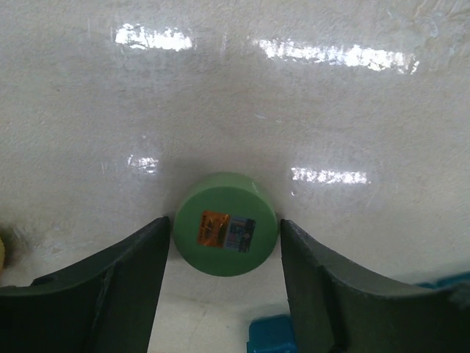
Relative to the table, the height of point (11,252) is 0.0 centimeters.
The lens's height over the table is 13.6 centimeters.
